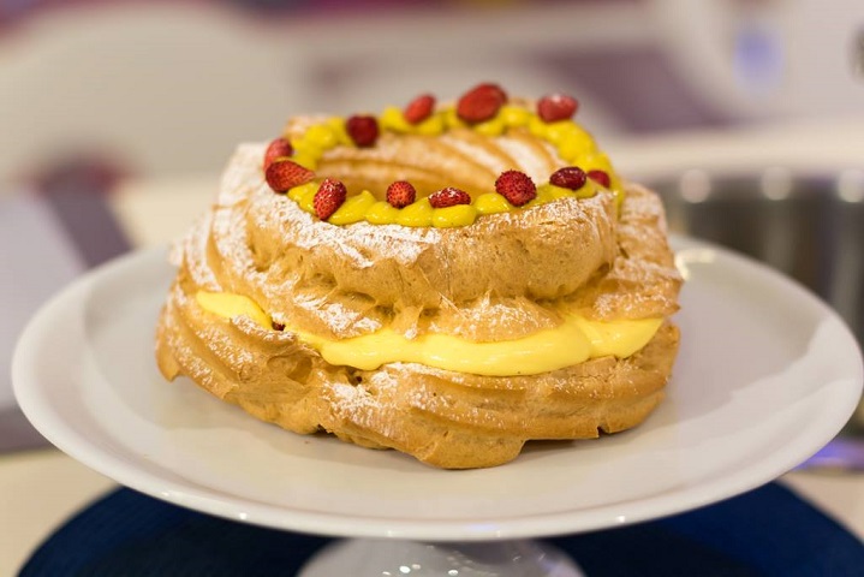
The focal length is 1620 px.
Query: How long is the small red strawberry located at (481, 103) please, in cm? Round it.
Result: Maybe 2 centimetres.
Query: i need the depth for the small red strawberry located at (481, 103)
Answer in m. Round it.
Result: It's about 0.64 metres away.
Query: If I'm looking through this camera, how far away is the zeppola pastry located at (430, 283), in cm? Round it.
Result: Approximately 52 centimetres.
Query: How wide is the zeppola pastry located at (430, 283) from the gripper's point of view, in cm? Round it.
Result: It's about 17 centimetres across.
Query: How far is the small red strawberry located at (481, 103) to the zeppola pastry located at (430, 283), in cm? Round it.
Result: Somewhere around 14 centimetres.
